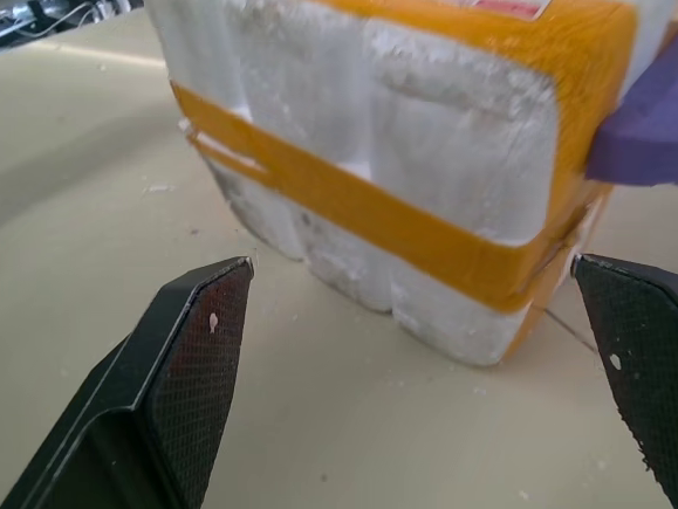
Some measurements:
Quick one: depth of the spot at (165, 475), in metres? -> 0.064 metres.
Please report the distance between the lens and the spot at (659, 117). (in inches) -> 6.2 inches.
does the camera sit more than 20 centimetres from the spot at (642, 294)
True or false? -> False.
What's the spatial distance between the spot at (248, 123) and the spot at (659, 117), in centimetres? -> 18.5 centimetres.
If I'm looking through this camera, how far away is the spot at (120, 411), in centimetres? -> 5.7 centimetres.
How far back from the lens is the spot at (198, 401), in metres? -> 0.072 metres.
